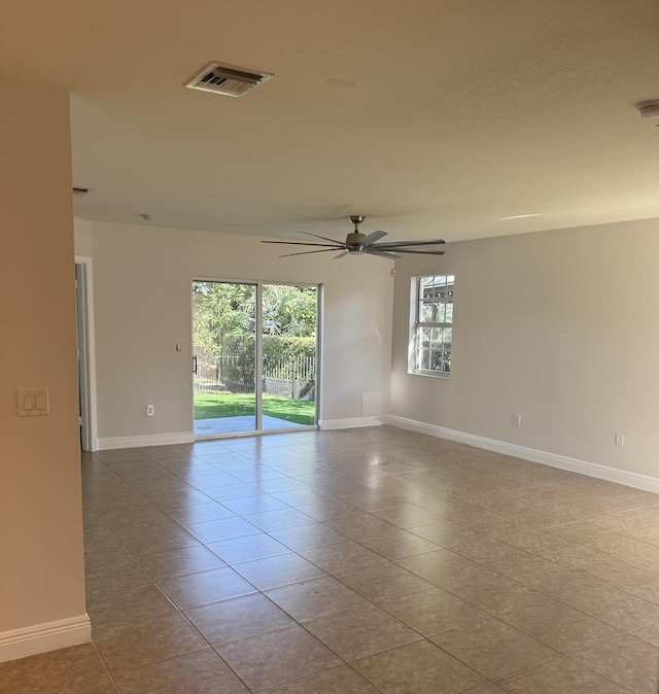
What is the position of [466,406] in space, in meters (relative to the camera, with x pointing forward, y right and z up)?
(6.95, 1.66, -0.71)

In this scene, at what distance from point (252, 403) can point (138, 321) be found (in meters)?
1.77

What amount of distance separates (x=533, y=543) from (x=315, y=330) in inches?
171

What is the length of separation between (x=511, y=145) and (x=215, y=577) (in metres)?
2.89

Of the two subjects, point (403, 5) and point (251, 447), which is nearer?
point (403, 5)

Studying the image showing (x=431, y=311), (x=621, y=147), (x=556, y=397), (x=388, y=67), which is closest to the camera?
(x=388, y=67)

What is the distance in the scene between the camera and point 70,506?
2525 millimetres

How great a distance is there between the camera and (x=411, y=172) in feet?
12.1

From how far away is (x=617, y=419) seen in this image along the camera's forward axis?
17.7ft

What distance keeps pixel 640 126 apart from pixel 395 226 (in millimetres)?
3192

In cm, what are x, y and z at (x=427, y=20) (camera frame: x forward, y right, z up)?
(179, 30, 101)

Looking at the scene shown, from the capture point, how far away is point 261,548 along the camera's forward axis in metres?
3.72

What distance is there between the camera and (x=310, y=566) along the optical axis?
3.46 metres

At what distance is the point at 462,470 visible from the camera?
19.0 feet

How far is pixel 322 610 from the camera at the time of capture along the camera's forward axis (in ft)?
9.70

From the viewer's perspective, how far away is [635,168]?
3484 mm

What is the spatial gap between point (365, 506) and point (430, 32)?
3.56m

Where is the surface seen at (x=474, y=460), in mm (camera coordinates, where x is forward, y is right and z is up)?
(6160, 1543, -1214)

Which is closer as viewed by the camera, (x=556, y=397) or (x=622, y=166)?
(x=622, y=166)

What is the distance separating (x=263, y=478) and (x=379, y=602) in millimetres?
2469

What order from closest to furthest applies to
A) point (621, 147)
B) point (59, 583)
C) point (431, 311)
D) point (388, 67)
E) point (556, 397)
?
point (388, 67) → point (59, 583) → point (621, 147) → point (556, 397) → point (431, 311)

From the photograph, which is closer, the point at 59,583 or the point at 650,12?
the point at 650,12

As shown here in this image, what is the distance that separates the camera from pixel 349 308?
776 cm
